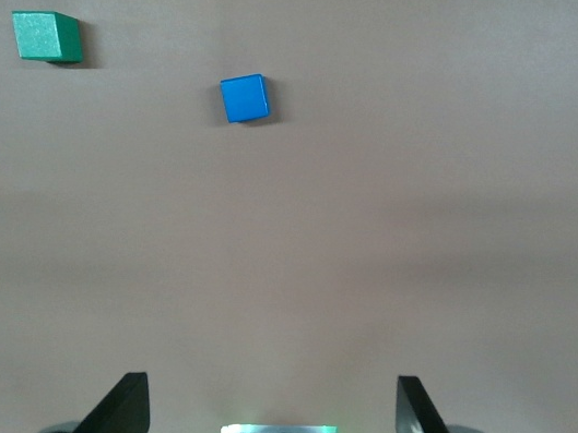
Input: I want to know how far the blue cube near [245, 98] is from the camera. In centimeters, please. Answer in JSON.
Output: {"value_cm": 50.1}
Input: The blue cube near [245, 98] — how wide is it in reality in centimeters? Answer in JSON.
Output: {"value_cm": 5.0}
